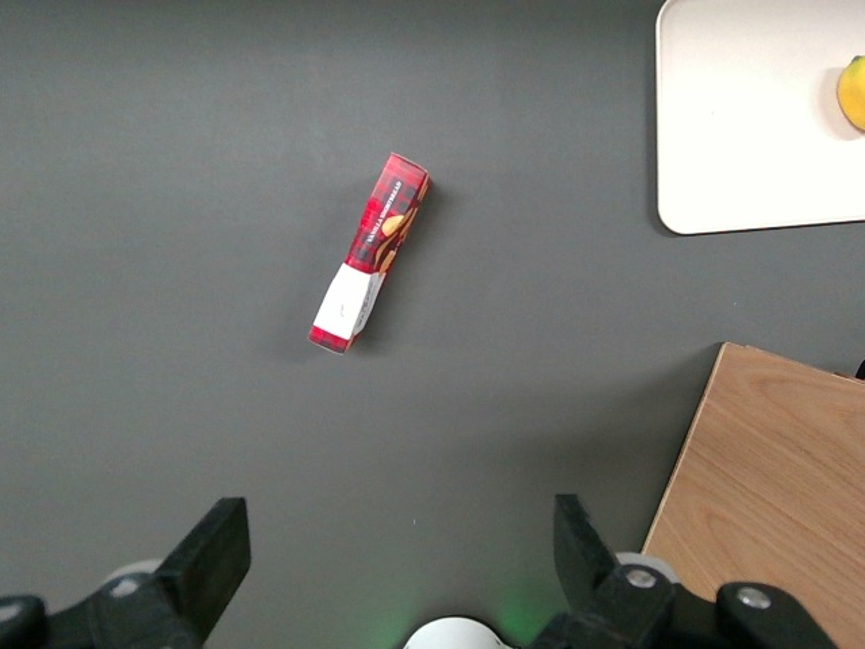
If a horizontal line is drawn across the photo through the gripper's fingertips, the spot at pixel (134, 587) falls below it.
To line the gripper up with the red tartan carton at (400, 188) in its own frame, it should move 2.1 centimeters left and 13.3 centimeters up.
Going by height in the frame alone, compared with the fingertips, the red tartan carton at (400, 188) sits higher.
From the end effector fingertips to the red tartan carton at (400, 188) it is 40.8 centimeters.
